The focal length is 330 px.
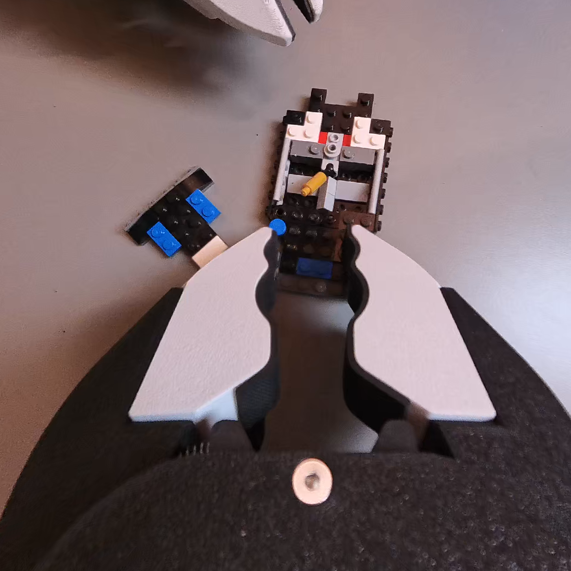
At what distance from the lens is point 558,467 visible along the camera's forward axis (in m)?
0.06

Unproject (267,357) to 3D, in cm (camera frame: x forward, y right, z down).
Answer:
(7.6, -0.4, 1.6)

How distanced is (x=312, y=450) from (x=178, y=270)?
0.341 ft

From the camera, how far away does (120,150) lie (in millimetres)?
179

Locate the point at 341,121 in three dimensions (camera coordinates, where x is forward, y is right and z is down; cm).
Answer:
(15.5, 2.8, -8.3)

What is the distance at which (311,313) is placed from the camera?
0.16 m

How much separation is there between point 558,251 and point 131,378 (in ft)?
0.58

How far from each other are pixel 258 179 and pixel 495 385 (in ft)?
0.45

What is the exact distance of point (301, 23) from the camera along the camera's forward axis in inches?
6.69

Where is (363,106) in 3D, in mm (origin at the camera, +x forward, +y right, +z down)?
(154, 39, -91)

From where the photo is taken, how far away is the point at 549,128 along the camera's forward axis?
14.6 centimetres

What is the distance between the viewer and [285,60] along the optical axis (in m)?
0.17

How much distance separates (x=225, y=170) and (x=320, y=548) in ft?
0.52

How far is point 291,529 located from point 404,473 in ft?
0.06

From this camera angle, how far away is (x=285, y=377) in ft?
0.51

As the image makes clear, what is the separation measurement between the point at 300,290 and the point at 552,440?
10.7 centimetres

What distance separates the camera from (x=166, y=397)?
0.07 metres

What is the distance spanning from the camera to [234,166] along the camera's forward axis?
169 mm
